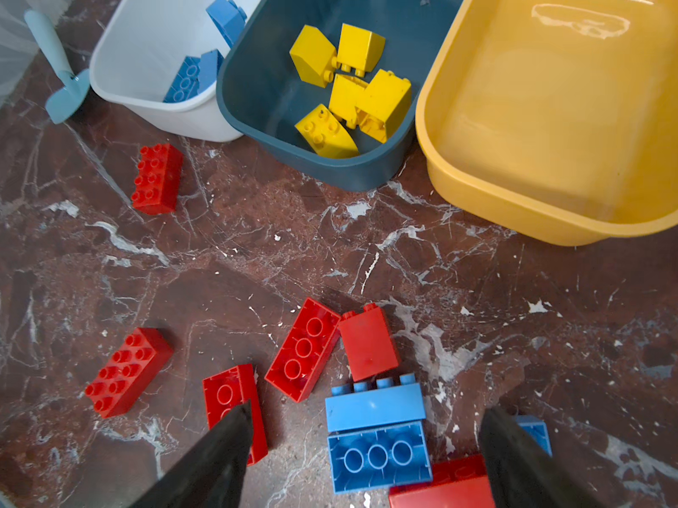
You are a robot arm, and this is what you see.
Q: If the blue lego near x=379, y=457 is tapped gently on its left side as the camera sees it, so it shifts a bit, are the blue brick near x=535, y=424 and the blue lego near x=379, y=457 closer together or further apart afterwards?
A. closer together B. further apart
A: A
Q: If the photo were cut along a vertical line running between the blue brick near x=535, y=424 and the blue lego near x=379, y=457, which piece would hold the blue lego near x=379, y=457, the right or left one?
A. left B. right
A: A
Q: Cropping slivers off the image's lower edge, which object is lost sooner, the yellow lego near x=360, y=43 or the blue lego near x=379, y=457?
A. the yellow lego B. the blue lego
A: B
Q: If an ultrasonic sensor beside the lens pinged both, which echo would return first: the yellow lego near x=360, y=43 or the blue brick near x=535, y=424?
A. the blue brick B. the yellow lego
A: A
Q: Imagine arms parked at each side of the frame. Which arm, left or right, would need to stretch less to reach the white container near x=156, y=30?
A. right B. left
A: B
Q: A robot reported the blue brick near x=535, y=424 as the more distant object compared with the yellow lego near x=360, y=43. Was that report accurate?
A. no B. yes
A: A
